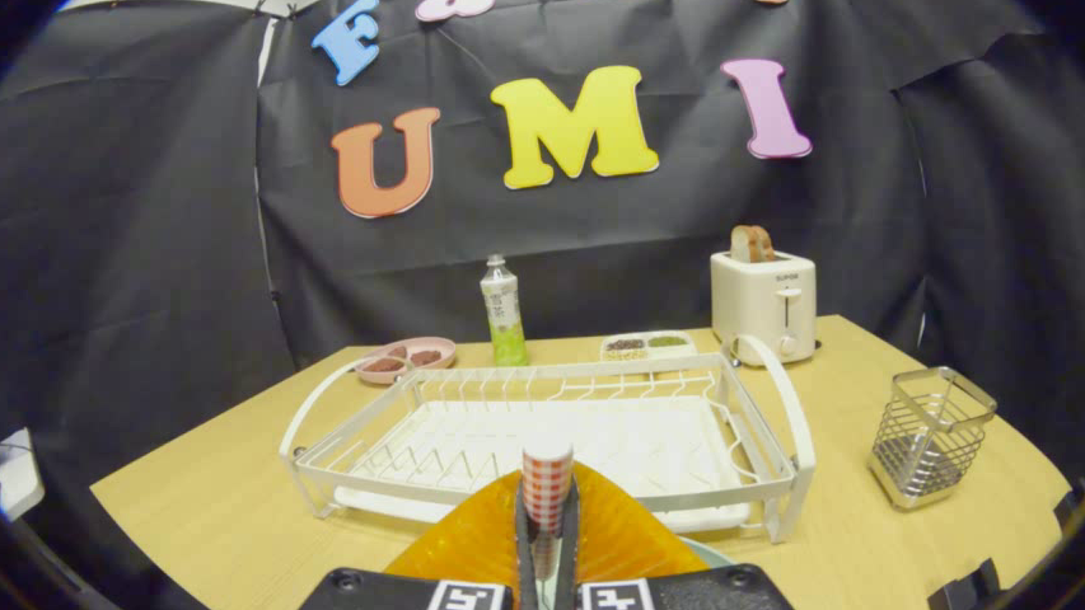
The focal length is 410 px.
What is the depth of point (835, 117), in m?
0.70
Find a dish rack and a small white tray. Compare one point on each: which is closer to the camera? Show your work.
Dish rack: pixel (799, 436), depth ≈ 21.6 cm
Small white tray: pixel (649, 347), depth ≈ 68.9 cm
Depths: 21.6 < 68.9
Closer to the camera: dish rack
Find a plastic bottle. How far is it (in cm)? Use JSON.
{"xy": [501, 310], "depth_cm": 65.4}
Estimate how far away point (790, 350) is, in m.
0.52
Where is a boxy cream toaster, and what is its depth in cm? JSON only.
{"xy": [763, 301], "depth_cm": 51.8}
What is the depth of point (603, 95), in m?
0.81
